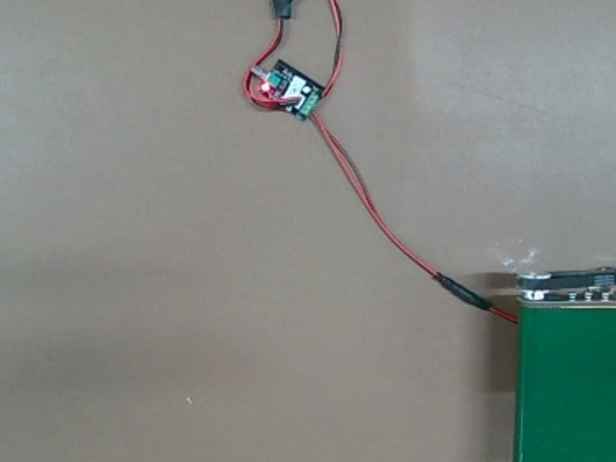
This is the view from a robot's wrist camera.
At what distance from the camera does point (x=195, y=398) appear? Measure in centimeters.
Roughly 61.2 centimeters from the viewpoint.
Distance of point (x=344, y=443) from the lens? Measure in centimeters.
Its depth is about 61.8 centimeters.
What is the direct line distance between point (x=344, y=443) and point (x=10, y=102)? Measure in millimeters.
The distance is about 450 millimeters.
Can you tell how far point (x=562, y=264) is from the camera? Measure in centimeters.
60.2 centimeters, roughly.
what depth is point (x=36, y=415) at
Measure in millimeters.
Close to 611 millimeters.
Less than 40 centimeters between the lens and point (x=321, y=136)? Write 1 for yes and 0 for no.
0
